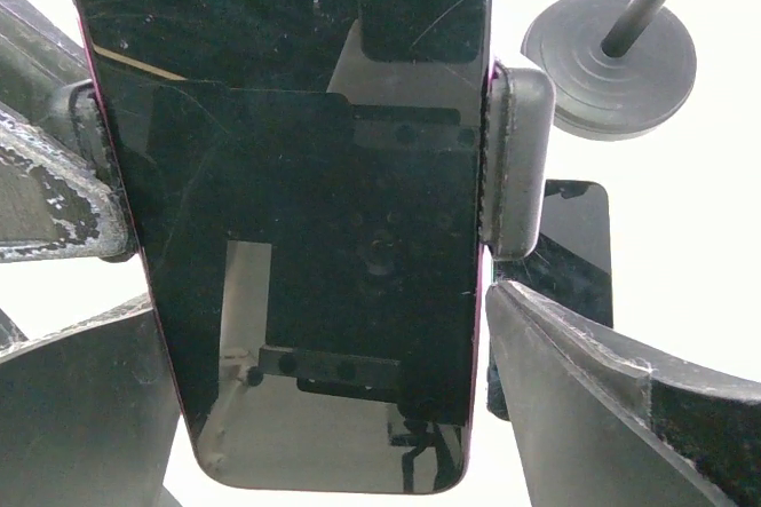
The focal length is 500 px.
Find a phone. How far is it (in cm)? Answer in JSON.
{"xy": [298, 135], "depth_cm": 8.5}
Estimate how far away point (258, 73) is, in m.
0.081
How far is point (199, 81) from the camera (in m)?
0.081
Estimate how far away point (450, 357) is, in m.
0.101
